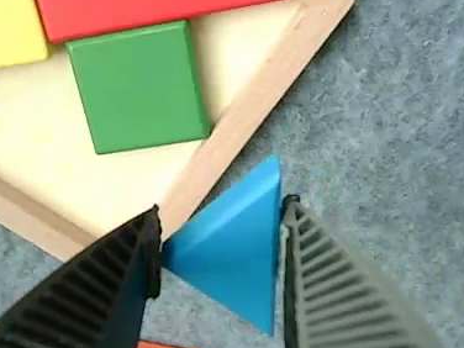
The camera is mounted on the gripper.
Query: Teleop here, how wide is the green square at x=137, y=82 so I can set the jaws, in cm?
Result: 3.5 cm.
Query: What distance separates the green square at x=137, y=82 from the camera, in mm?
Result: 160 mm.
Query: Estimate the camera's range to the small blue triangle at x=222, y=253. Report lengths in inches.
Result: 4.8 in.
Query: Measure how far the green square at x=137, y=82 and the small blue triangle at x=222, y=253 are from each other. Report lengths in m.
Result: 0.061 m.
